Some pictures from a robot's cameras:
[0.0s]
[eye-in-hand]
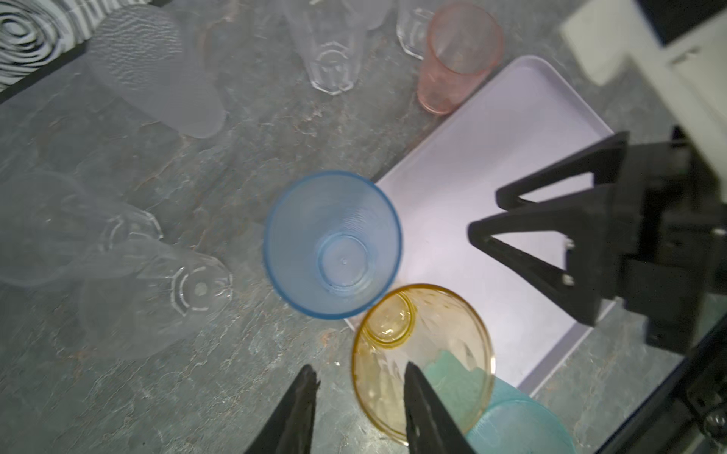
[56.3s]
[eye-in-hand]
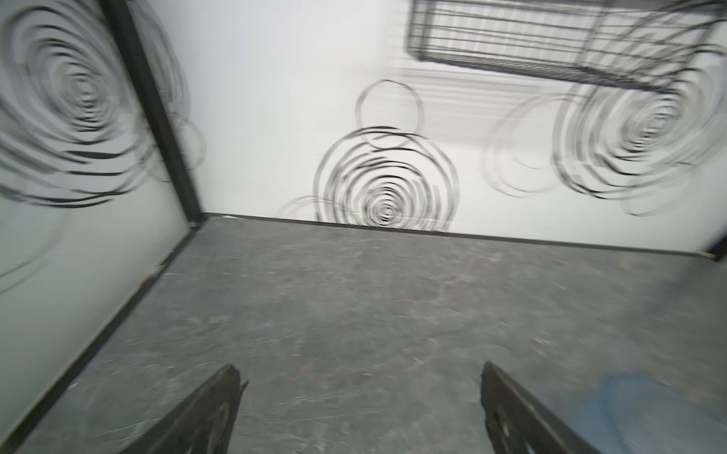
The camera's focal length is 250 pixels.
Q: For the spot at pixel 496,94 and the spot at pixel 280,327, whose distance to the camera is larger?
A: spot at pixel 496,94
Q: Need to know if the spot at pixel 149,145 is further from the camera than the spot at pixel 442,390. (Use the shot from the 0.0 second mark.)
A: Yes
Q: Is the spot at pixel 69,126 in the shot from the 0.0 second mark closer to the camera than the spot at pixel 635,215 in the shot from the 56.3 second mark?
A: Yes
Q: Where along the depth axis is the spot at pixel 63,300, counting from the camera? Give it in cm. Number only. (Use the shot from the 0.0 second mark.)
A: 27.4
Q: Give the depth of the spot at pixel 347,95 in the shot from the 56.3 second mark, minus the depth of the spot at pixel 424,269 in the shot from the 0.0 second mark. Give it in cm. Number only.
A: 17.2
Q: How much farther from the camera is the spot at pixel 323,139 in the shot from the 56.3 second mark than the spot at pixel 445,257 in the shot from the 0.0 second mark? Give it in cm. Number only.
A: 21.5
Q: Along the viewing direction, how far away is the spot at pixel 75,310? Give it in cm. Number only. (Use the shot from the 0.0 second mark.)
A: 27.4
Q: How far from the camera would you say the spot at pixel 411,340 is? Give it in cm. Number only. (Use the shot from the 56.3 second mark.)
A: 36.5
